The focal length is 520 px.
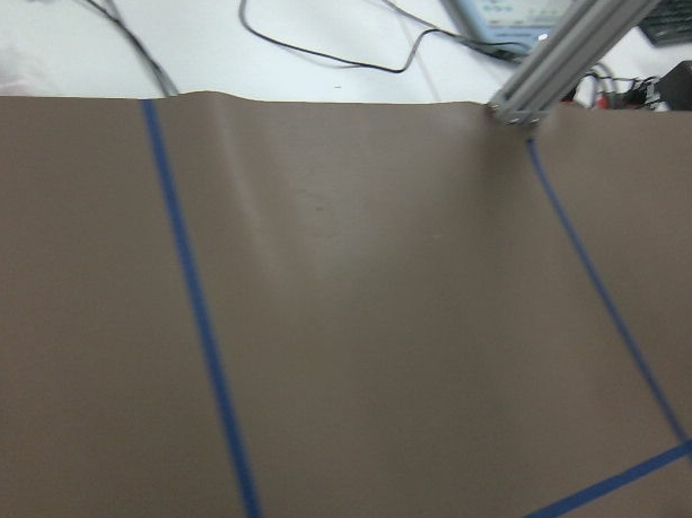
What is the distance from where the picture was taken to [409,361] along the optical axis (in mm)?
403

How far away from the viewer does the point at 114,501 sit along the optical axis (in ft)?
0.98

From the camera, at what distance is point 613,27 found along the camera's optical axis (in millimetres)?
472

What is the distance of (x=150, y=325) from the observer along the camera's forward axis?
351 mm

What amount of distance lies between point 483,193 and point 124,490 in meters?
0.39

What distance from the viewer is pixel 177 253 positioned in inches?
14.92

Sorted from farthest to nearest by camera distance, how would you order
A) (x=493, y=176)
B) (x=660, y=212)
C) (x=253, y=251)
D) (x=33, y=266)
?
(x=660, y=212), (x=493, y=176), (x=253, y=251), (x=33, y=266)

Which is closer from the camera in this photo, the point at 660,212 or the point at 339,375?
the point at 339,375

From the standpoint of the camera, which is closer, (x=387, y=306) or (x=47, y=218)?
(x=47, y=218)

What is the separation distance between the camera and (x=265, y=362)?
1.187 feet

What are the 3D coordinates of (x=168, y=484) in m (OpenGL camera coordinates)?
(-0.106, -0.135, -0.313)

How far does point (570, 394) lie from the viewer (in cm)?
44.0

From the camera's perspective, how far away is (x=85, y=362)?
327 millimetres

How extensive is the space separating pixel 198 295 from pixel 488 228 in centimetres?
27.3

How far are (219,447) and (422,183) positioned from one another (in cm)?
29.0

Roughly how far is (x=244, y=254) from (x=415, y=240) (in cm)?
15.2

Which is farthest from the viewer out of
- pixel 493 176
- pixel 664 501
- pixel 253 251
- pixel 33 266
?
pixel 493 176

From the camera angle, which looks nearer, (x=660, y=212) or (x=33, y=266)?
(x=33, y=266)

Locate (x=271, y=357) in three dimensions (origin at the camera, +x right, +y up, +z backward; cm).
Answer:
(-5.2, -6.9, -36.5)

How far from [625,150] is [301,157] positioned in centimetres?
39.6

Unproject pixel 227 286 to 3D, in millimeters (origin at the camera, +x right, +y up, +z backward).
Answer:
(-85, -20, -377)

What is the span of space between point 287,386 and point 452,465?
134 millimetres

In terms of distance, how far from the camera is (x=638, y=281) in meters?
0.53
